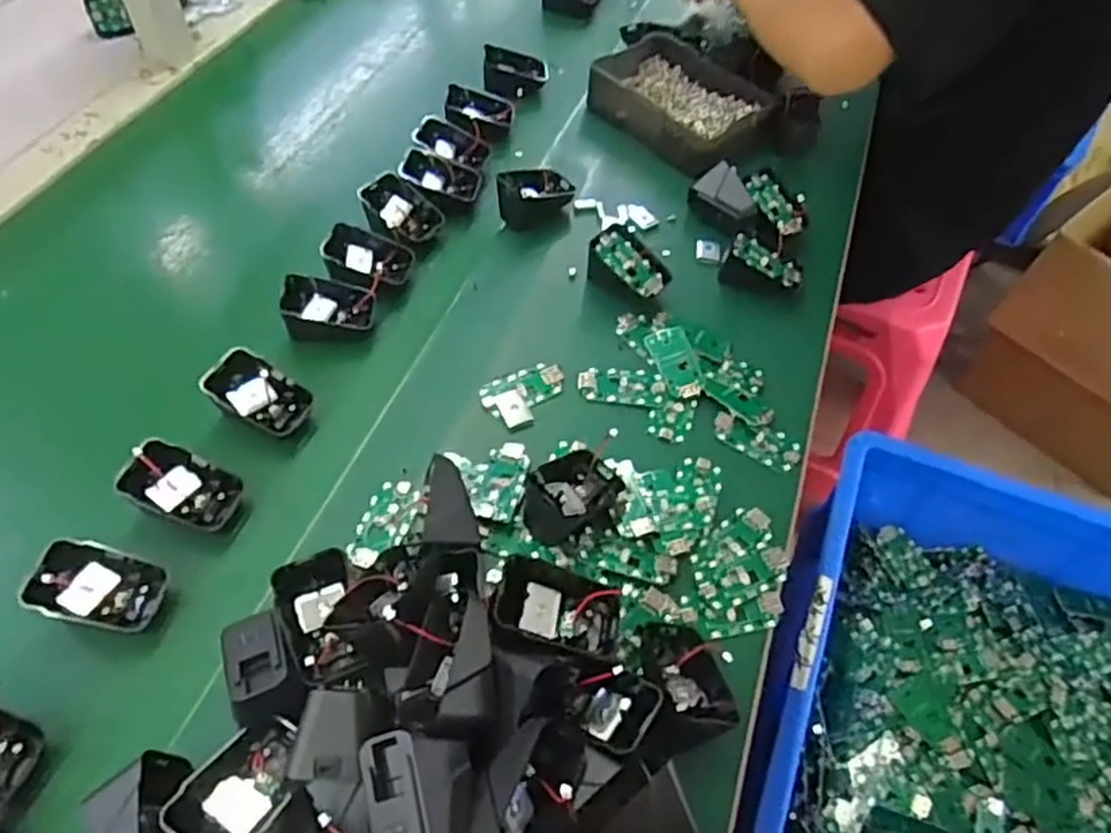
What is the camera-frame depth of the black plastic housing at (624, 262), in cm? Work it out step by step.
Opposite edges: (595, 235), (653, 299)
Real span across the line of sight ≈ 7.2 cm
Span in pixels = √((653 − 595)² + (299 − 235)²) = 86 px
Focal length ≈ 760 px
Distance from the camera = focal length × real span / span in pixels = 760 × 7.2 / 86 = 63.6 cm
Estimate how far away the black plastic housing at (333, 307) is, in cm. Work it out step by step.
Opposite edges: (279, 306), (375, 306)
Real span across the line of sight ≈ 7.6 cm
Span in pixels = 375 − 279 = 96 px
Distance from the camera = focal length × real span / span in pixels = 760 × 7.6 / 96 = 60.2 cm
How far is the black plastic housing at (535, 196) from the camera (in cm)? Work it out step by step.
Opposite edges: (497, 192), (575, 192)
Real span across the line of sight ≈ 7.0 cm
Span in pixels = 575 − 497 = 78 px
Distance from the camera = focal length × real span / span in pixels = 760 × 7.0 / 78 = 68.2 cm
